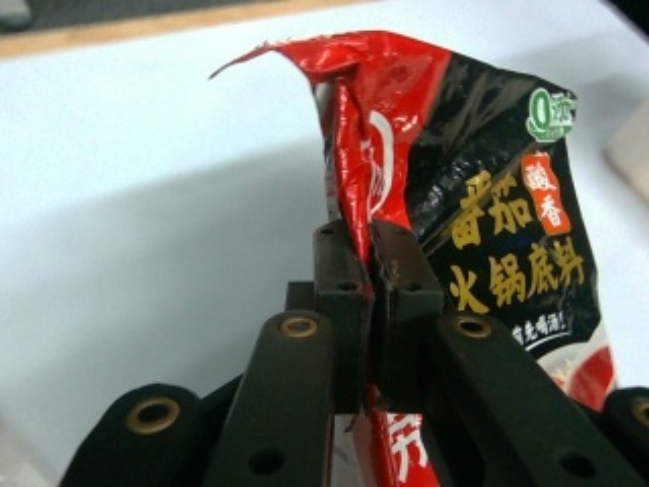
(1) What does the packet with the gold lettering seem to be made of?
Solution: Thin, shiny plastic film
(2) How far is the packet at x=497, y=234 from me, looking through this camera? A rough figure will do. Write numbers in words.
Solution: One hundred thirty-six millimetres
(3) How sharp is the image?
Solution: Somewhat soft and grainy
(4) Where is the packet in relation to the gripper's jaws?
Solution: The packet is pinched between the two jaws of the gripper.
